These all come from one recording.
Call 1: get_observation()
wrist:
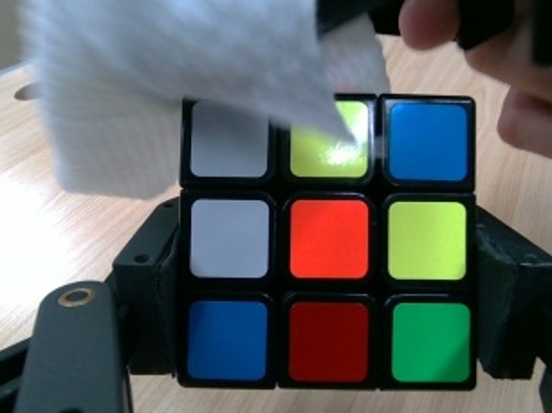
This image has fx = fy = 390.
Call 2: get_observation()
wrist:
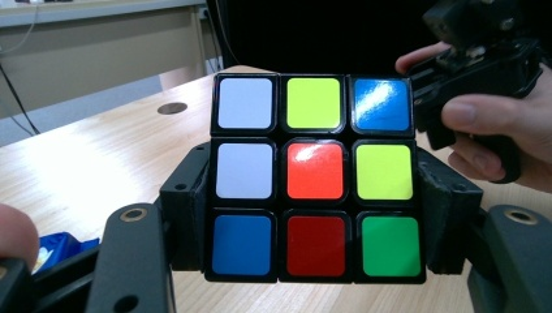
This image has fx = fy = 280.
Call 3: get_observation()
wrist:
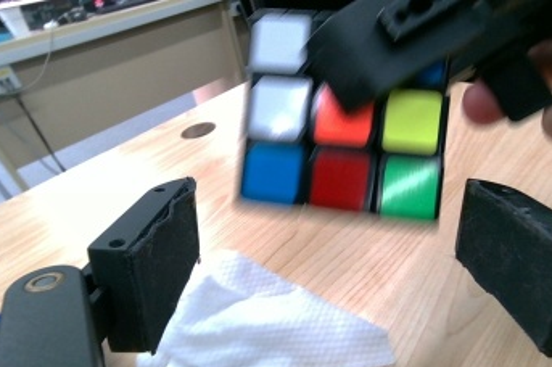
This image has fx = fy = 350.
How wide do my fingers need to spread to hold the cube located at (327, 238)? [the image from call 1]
0.062 m

